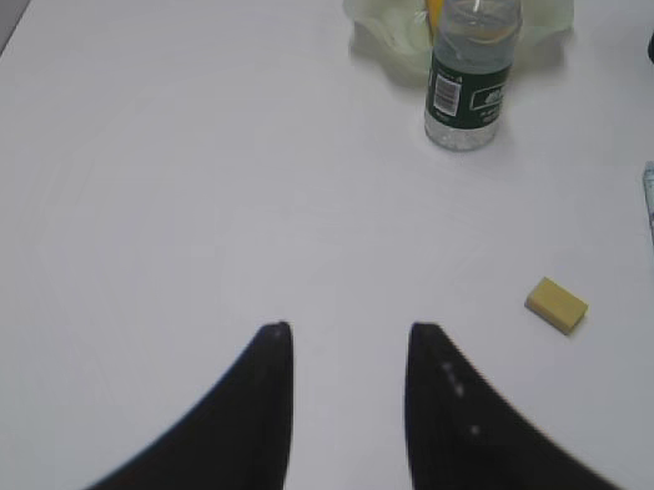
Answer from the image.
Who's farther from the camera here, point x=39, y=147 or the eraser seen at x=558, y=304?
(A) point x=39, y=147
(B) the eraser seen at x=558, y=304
A
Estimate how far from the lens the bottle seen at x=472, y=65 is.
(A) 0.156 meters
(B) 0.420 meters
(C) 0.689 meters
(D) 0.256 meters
B
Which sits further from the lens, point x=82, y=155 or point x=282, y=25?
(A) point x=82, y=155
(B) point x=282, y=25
B
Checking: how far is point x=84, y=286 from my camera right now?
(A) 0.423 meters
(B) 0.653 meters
A
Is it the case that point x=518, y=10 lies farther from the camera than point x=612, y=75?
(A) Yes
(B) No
B
